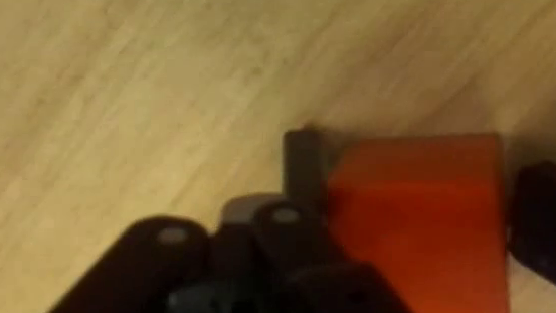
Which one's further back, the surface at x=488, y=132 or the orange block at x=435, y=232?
I think the surface at x=488, y=132.
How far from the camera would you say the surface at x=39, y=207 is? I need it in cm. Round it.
Depth: 20 cm.
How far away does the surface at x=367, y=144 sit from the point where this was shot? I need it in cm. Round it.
Somewhere near 16 cm.
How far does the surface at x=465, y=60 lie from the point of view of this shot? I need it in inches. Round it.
Its depth is about 6 in.
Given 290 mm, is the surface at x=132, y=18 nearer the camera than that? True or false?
True.
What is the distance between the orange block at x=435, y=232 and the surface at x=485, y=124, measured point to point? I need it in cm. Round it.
My estimate is 3 cm.
